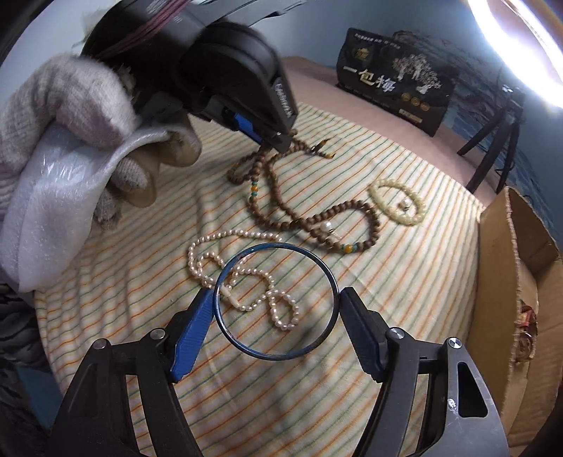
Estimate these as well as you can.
(1) Distance from camera: which is greater, point (210, 344) or point (254, 244)? Reply in plain English.
Solution: The more distant is point (254, 244).
(2) I want to know how far point (269, 282) is from point (251, 239). Reply in plain English.
Solution: 3.6 cm or so.
(3) Say how far point (340, 186) is from point (427, 252). Reply in plain English.
Solution: Roughly 10.1 cm in a straight line.
(4) Find the distance between point (340, 186) and the camera. Reply in plain English.
Solution: I'd estimate 19.3 cm.
(5) What is the depth value of point (427, 252)? Reply in plain English.
Solution: Maybe 15.4 cm.
(6) What's the distance from my viewpoint to point (269, 282)? Reply in plain English.
Solution: The camera is 13.9 cm from point (269, 282).
